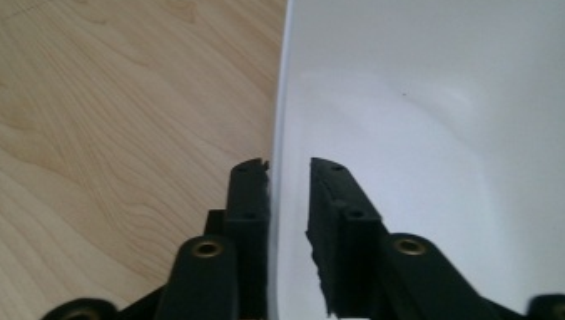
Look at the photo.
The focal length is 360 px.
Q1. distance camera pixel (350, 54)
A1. 0.286 metres.

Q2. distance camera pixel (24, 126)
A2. 0.247 metres.

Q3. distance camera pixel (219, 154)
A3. 0.261 metres.

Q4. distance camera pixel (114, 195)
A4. 0.233 metres.

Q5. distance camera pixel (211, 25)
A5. 0.327 metres.

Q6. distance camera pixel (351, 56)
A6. 0.287 metres.

